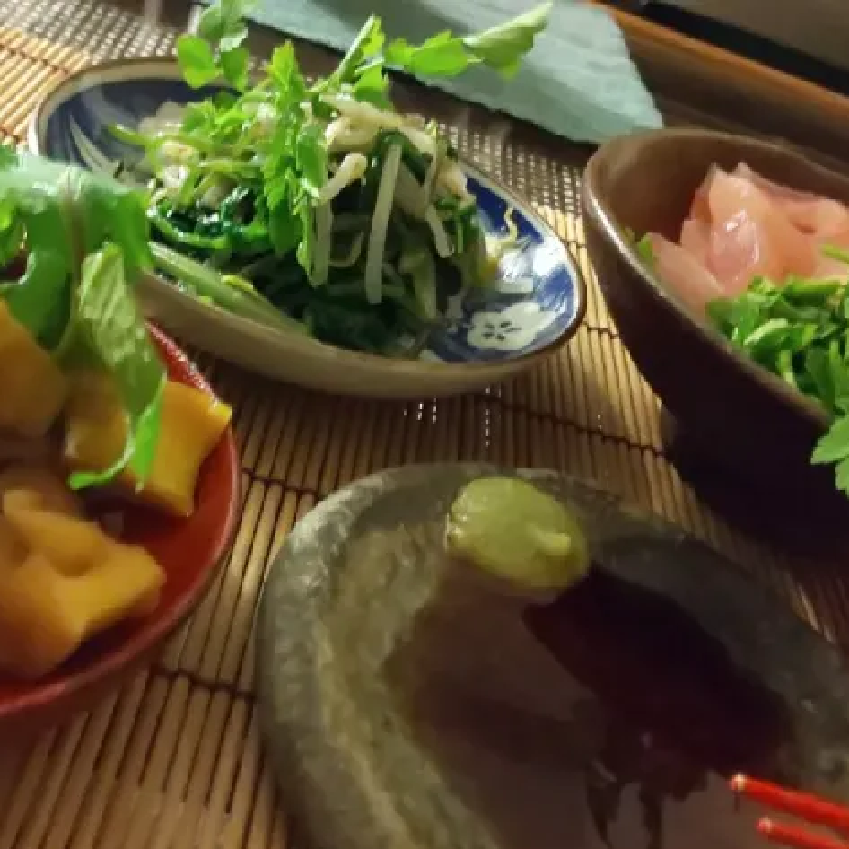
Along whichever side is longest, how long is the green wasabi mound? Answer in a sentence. In real life, the green wasabi mound is about 28 millimetres long.
